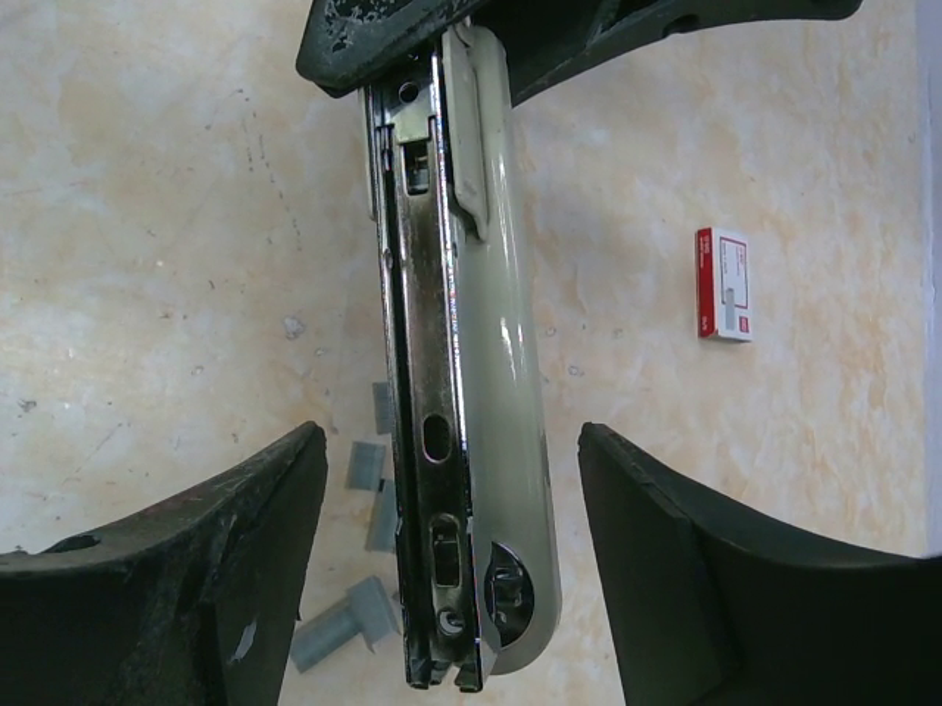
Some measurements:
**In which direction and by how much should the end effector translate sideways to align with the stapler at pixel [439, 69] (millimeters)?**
Left: 2 mm

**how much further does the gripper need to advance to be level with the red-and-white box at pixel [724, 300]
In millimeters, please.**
~171 mm

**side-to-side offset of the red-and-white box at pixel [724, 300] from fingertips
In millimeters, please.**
Right: 159 mm

